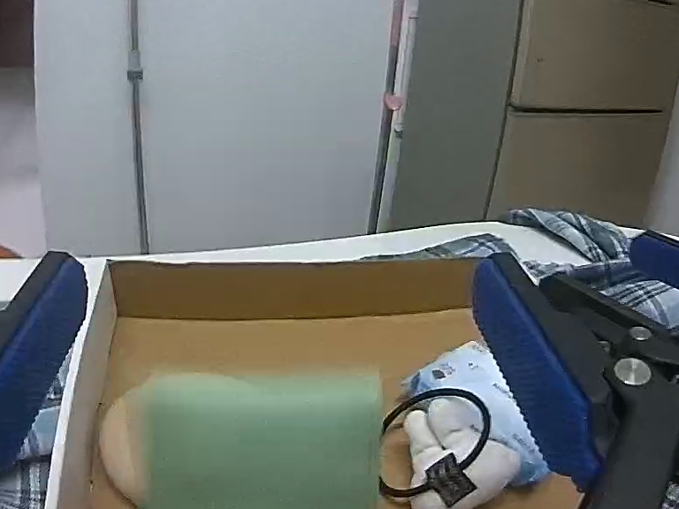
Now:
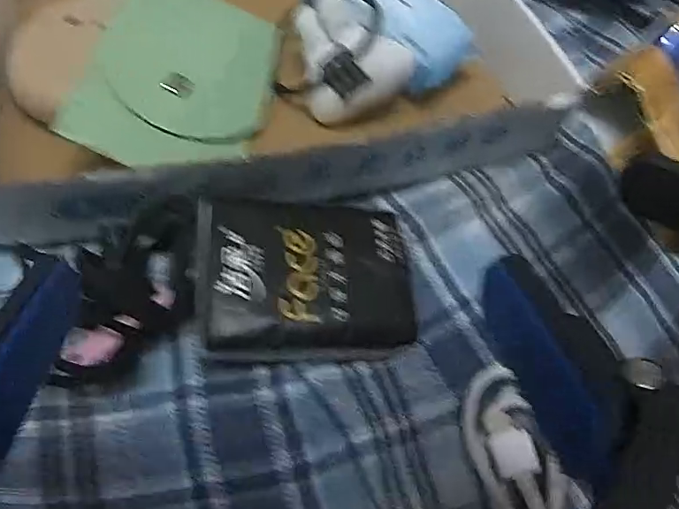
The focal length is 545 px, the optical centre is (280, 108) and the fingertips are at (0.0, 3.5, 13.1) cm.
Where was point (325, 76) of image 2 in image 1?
[431, 481]
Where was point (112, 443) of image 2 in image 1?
out of view
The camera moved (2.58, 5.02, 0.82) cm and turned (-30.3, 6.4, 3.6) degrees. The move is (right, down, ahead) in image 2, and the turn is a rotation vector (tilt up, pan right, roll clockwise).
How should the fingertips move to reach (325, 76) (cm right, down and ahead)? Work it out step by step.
Match in image 1: (431, 481)
Lens distortion: too large to triangulate
Depth by eye ≈ 21.7 cm
Right of the camera = (x - centre x) * depth / focal length = (325 - 280) * 21.7 / 545 = 1.8 cm
Down from the camera = (y - centre y) * depth / focal length = (76 - 108) * 21.7 / 545 = -1.3 cm
Offset = (right, down, depth) - fingertips = (1.8, -1.3, 21.7) - (0.0, 3.5, 13.1) = (1.8, -4.8, 8.6) cm
Is that point where the fingertips would close? no
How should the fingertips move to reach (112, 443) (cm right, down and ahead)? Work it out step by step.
Match in image 1: out of view, so can't triangulate
Depth by eye ≈ 13.2 cm
Right of the camera ≈ -4.9 cm
Down from the camera ≈ 9.8 cm
Offset = (right, down, depth) - fingertips = (-4.9, 9.8, 13.2) - (0.0, 3.5, 13.1) = (-4.9, 6.3, 0.1) cm
Is that point where the fingertips would close? no
